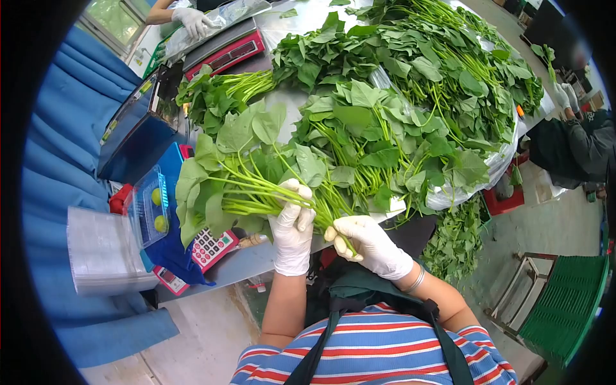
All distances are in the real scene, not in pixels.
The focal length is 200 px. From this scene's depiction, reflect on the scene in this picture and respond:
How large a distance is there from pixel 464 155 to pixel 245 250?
54.0 centimetres

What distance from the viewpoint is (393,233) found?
0.419 meters

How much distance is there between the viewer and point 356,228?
265 mm

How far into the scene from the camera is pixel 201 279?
1.298ft

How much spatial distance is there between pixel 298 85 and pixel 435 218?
49.7 centimetres

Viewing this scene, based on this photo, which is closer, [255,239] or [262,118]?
[262,118]

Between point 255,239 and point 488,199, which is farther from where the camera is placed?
point 488,199

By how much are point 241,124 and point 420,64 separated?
421 millimetres

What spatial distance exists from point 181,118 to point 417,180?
30.05 inches

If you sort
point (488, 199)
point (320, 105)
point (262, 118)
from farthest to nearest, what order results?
point (488, 199) > point (320, 105) > point (262, 118)

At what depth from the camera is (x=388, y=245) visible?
0.266m

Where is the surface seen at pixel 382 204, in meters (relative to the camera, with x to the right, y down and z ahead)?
(0.122, 0.018, 0.386)

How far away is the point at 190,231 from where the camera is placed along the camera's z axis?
22.0 centimetres

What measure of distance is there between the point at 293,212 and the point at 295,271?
0.117 m

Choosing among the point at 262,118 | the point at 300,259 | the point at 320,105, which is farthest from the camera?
the point at 320,105

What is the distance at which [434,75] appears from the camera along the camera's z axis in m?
0.350

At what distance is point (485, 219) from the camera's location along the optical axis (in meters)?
0.899

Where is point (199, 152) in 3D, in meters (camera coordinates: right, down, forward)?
(-0.125, -0.044, 0.168)

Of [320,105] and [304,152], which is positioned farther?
[320,105]

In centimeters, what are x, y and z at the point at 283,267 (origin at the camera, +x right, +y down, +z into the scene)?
(-5.8, 10.9, 28.2)

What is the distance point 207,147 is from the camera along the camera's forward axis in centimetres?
18.2

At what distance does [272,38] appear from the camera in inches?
21.63

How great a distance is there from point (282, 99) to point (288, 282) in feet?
1.465
